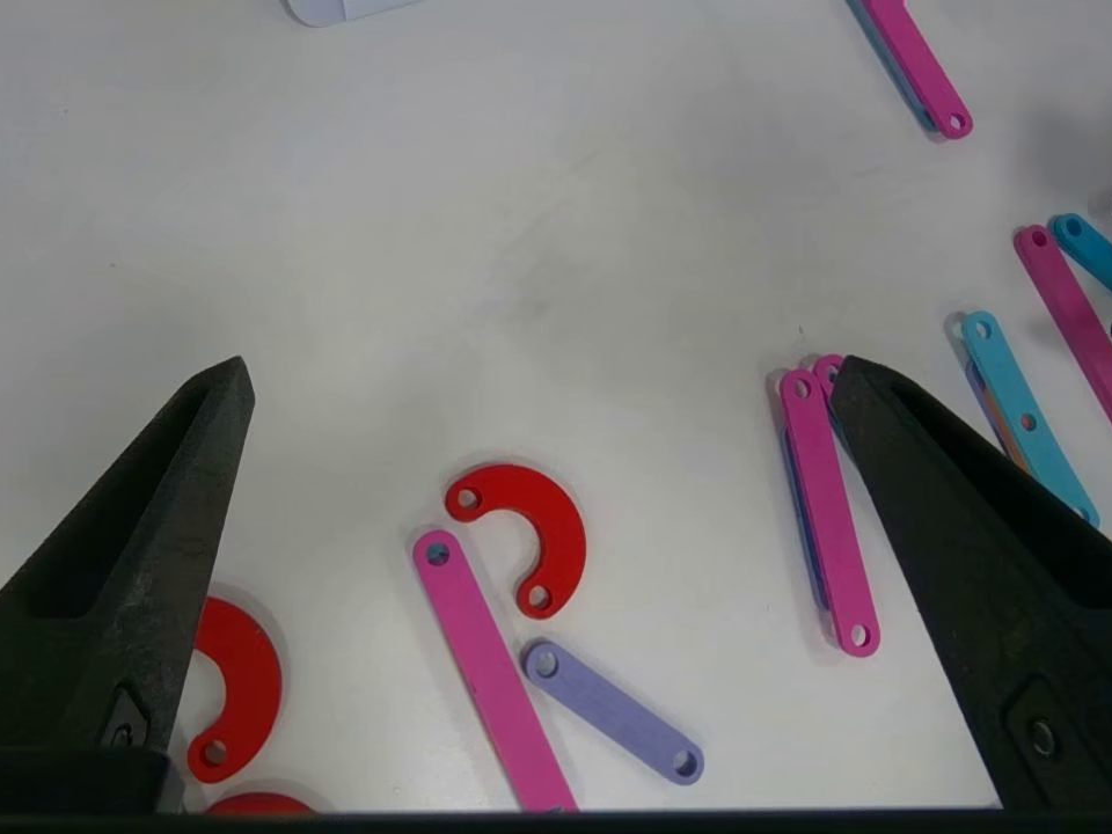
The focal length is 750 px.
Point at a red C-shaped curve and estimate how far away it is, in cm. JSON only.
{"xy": [234, 641], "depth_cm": 28.3}
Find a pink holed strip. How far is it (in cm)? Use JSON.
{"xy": [466, 621], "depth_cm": 29.9}
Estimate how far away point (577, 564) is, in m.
0.316
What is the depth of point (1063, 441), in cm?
37.7
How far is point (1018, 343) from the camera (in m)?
0.385
